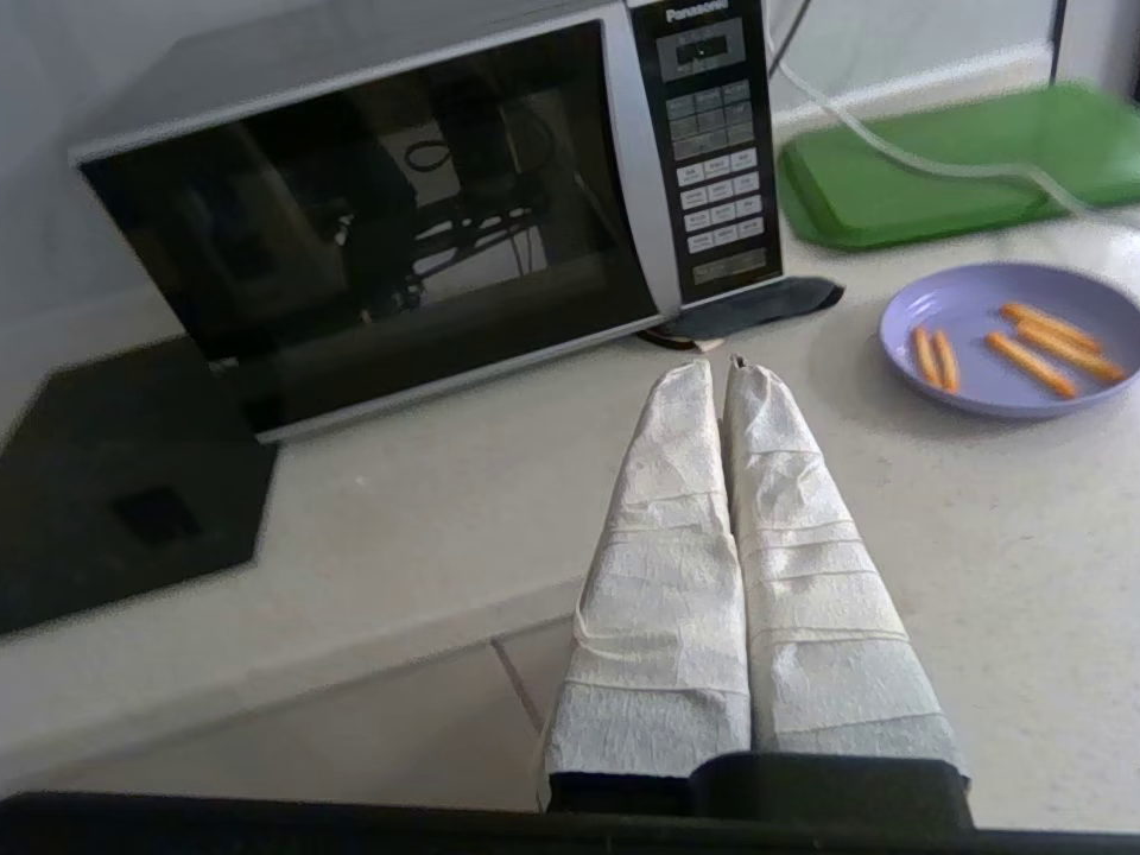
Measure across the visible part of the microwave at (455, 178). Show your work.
Actual span ≈ 48.1 cm
Opposite edges: (141, 263), (767, 95)
Span in pixels = √((767 - 141)² + (263 - 95)²) = 648 px
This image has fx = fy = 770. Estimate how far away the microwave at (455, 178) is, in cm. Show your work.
Distance from the camera = focal length · actual span / span in pixels = 770 · 48.1 / 648 = 57.2 cm
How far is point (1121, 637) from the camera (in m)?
0.414
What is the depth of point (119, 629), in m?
0.562
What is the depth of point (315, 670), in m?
0.498
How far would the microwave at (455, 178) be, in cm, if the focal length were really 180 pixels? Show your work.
Distance from the camera = focal length · actual span / span in pixels = 180 · 48.1 / 648 = 13.4 cm
